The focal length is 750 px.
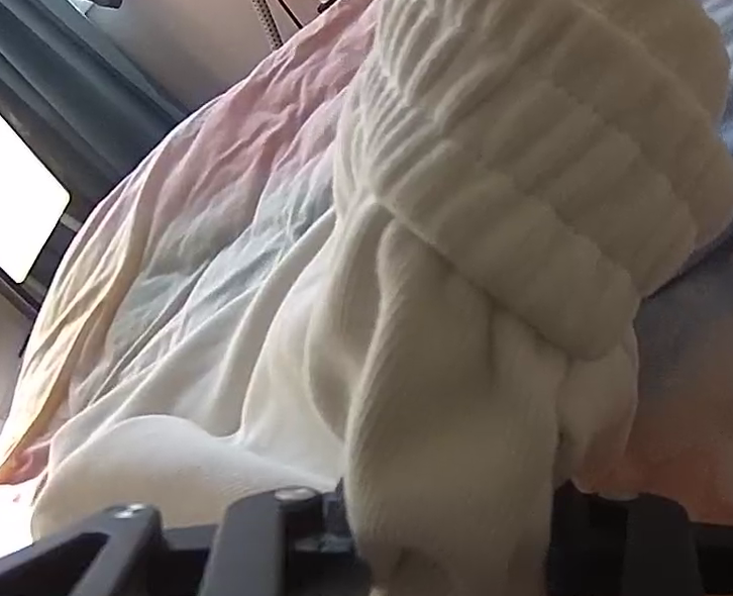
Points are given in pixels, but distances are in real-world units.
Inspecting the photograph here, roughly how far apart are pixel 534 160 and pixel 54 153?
2035mm

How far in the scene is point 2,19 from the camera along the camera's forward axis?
169.1 cm

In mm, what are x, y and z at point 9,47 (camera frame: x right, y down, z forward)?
(-939, -634, 1719)

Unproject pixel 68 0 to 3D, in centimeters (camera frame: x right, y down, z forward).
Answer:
(-76.5, -73.4, 168.2)

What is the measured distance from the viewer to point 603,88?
0.096m

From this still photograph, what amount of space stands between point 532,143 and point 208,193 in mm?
513

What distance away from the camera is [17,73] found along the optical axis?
5.781 ft

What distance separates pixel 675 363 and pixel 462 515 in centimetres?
13.9

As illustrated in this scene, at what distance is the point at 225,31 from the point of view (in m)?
1.803

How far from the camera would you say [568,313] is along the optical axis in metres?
0.101

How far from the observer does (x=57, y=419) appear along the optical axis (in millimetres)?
547

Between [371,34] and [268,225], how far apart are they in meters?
0.186

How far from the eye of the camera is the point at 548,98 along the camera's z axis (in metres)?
0.097

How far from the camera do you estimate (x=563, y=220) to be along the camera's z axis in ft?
0.327

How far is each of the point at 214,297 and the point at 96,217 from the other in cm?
31.0

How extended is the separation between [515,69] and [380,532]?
65mm

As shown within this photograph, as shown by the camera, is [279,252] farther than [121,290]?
No

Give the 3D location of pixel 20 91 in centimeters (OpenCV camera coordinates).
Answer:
(-93.2, -53.8, 180.3)

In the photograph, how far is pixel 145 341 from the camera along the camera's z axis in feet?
1.698
